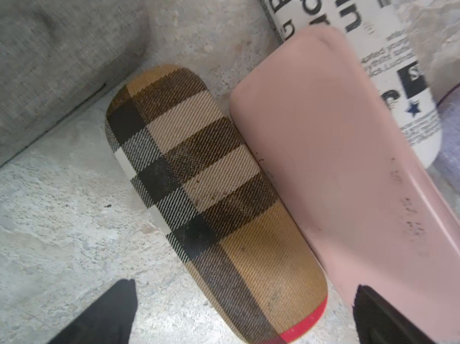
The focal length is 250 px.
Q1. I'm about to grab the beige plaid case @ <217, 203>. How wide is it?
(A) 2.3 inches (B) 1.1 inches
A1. (A)

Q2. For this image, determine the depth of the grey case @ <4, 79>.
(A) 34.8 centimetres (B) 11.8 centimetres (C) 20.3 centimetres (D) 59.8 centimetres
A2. (B)

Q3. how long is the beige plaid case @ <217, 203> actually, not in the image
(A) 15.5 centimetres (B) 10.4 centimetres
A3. (A)

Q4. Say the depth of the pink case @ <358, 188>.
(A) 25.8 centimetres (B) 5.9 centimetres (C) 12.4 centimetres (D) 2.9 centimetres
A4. (C)

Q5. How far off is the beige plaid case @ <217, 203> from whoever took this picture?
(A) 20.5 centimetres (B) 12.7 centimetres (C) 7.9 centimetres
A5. (B)

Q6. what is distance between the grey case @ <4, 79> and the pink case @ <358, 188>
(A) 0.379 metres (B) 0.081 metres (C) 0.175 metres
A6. (C)

